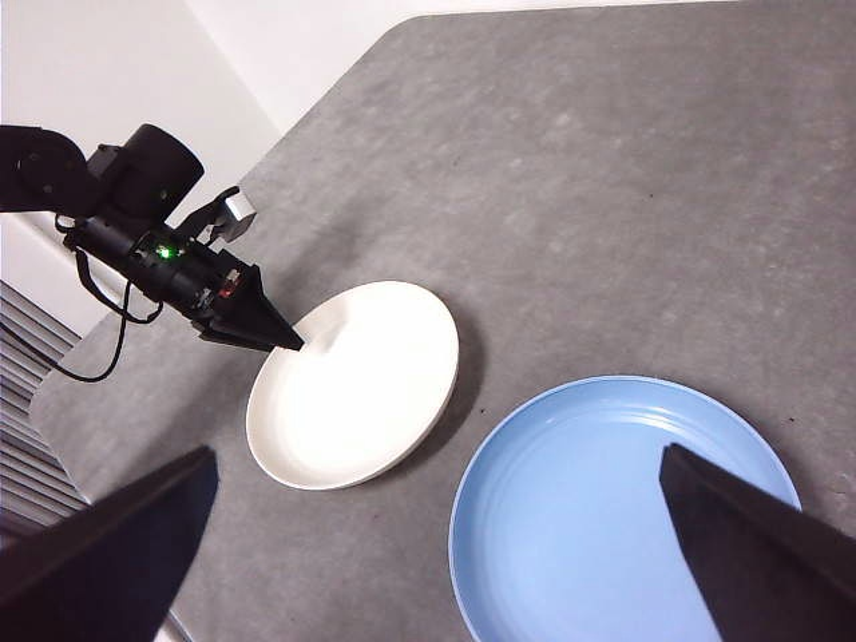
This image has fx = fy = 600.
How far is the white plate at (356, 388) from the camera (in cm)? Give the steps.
True span ≈ 19.5 cm
Edge pixels: (275, 479), (434, 295)
Apparent span = sqrt((434 - 275)^2 + (479 - 295)^2) = 243 px
Distance from the camera = focal length * true span / apparent span = 600 * 19.5 / 243 = 48.1 cm
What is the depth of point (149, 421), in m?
0.615
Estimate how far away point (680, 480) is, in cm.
11.3
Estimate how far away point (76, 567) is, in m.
0.082
